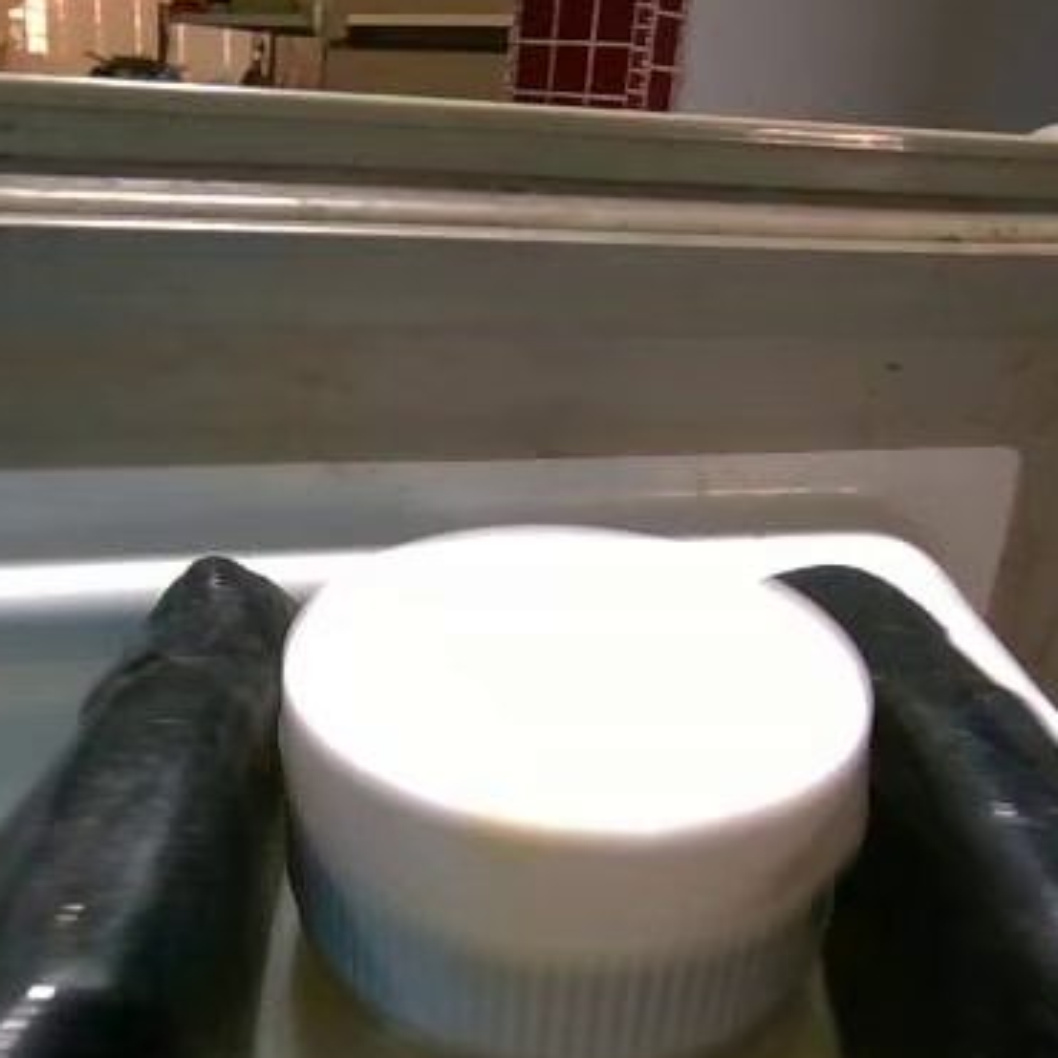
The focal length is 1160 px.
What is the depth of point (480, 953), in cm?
6.6
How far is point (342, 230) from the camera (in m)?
0.13
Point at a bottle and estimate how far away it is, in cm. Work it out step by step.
Pixel: (574, 764)
Edges: (299, 901), (824, 901)
Span in the image = 824 - 299 = 525 px
Real span ≈ 3.2 cm
Depth = focal length · real span / span in the image = 1160 · 3.2 / 525 = 7.1 cm
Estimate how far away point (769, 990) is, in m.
0.07
